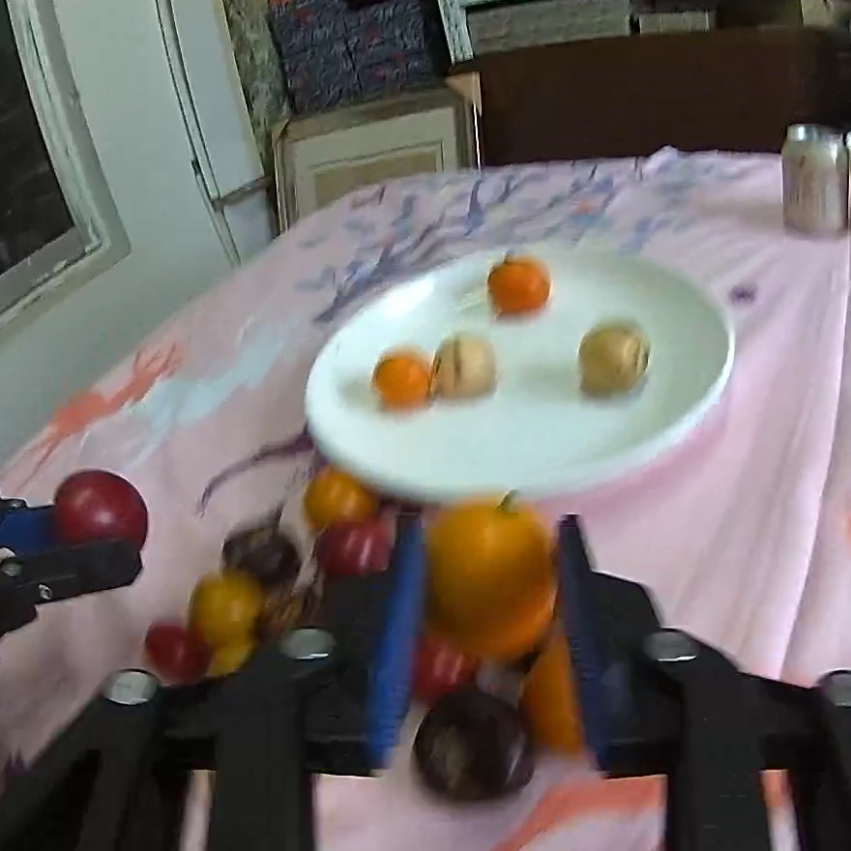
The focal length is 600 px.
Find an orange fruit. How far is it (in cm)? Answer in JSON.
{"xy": [516, 284], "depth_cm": 41.2}
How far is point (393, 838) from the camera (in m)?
0.157
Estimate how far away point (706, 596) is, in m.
0.221
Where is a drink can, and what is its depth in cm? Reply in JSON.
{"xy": [812, 149], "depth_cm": 43.5}
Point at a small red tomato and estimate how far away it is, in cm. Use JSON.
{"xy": [92, 502], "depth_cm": 17.1}
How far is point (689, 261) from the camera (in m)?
0.472
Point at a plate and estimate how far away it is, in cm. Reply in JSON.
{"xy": [538, 437], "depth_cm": 32.0}
